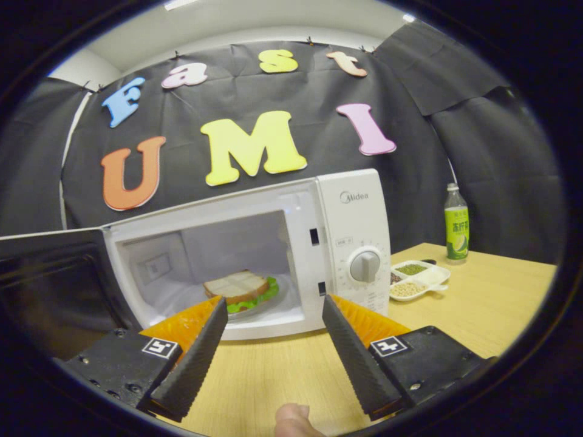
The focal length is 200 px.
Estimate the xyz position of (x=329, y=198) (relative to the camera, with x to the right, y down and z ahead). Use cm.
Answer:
(4.3, -2.6, 21.5)

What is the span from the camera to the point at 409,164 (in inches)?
27.07

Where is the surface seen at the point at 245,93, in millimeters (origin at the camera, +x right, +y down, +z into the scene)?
(-173, -601, 637)

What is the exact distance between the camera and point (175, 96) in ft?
1.864

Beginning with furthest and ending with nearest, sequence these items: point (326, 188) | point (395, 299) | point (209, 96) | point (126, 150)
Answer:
point (209, 96)
point (126, 150)
point (395, 299)
point (326, 188)

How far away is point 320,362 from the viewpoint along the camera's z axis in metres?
0.187

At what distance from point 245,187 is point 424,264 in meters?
0.601

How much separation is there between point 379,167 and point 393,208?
0.600 ft

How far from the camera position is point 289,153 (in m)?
0.649

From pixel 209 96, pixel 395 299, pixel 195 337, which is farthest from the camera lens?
pixel 209 96

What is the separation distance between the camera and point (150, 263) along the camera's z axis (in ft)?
1.021

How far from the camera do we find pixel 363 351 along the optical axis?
2.60 inches

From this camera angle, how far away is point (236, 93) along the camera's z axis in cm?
63.3

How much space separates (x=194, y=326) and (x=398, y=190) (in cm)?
79.0

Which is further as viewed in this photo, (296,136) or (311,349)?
(296,136)

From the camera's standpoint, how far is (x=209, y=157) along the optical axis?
24.04 inches

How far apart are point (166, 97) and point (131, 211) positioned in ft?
1.915

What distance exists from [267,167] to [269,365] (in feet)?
2.032

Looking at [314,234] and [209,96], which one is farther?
[209,96]

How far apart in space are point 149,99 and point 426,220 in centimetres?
134.6

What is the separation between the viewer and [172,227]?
22.4cm

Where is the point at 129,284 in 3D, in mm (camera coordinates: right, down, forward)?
(-268, 127, 223)
